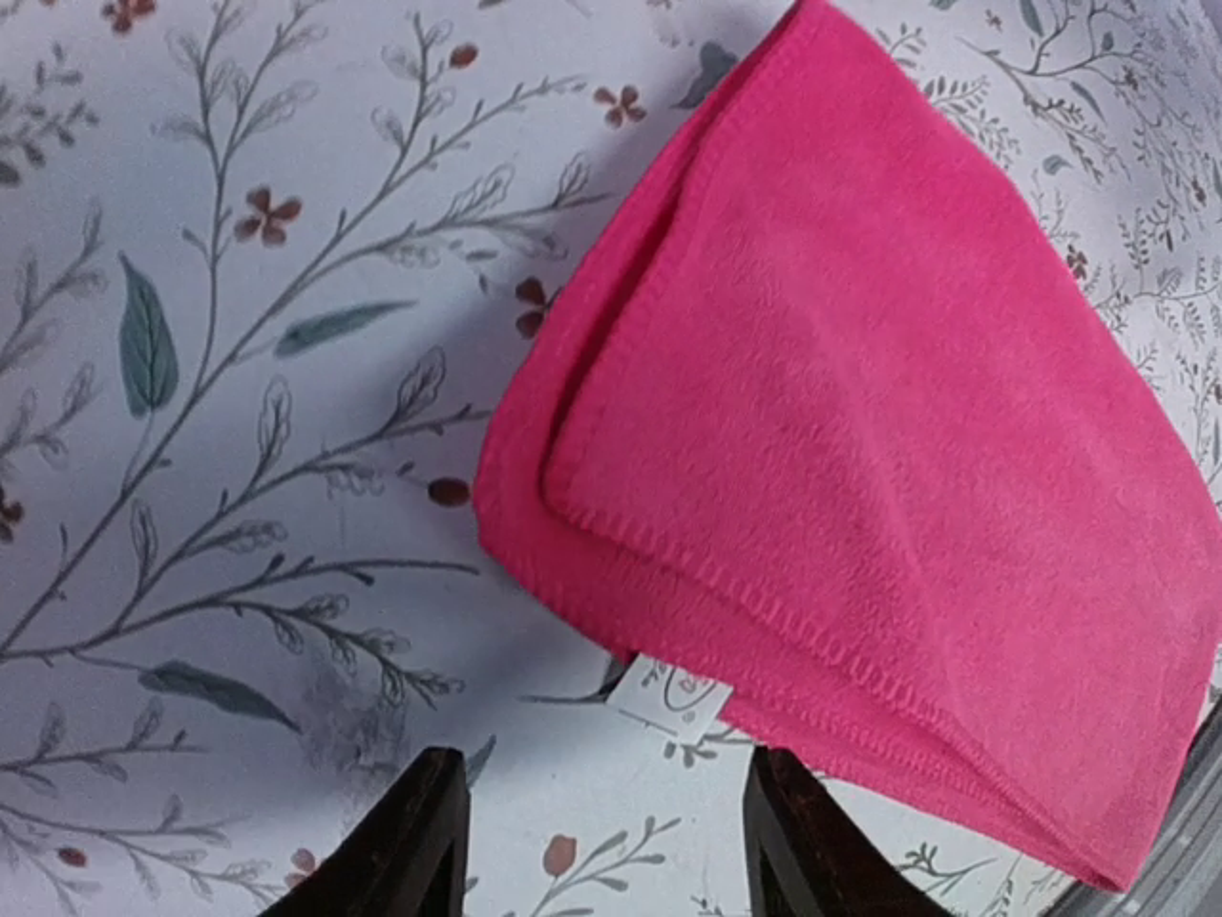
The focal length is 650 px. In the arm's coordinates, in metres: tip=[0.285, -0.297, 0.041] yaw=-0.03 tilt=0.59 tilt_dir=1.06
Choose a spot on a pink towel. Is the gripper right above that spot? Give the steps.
Pink towel: at (825, 453)
Going straight down, the gripper lands at: (557, 710)
Gap right in the picture ~ 0.051 m
Gap up in the picture ~ 0.053 m
Picture right, in the arm's axes = (cos(yaw), sin(yaw)) = (cos(-0.03), sin(-0.03)) = (1.000, -0.030)
Picture up, in the arm's axes = (-sin(yaw), cos(yaw)) = (0.030, 1.000)
Move = gap right * picture right + gap up * picture up = 0.051 * (1.000, -0.030) + 0.053 * (0.030, 1.000) = (0.053, 0.051) m
New position = tip + move = (0.285, -0.297) + (0.053, 0.051) = (0.338, -0.246) m
Distance to move = sqrt(0.053**2 + 0.051**2) = 0.074 m
Lined up (within 0.02 m)? 0.074 >= 0.02, so no
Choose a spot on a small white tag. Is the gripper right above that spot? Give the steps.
Small white tag: at (669, 698)
Going straight down, the gripper lands at: (557, 710)
Gap right in the picture ~ 0.025 m
Gap up in the picture ~ 0.000 m
Picture right, in the arm's axes = (cos(yaw), sin(yaw)) = (cos(-0.03), sin(-0.03)) = (1.000, -0.030)
Picture up, in the arm's axes = (-sin(yaw), cos(yaw)) = (0.030, 1.000)
Move = gap right * picture right + gap up * picture up = 0.025 * (1.000, -0.030) + 0.000 * (0.030, 1.000) = (0.025, -0.001) m
New position = tip + move = (0.285, -0.297) + (0.025, -0.001) = (0.310, -0.298) m
Distance to move = sqrt(0.025**2 + (-0.001)**2) = 0.025 m
Lined up (within 0.02 m)? 0.025 >= 0.02, so no
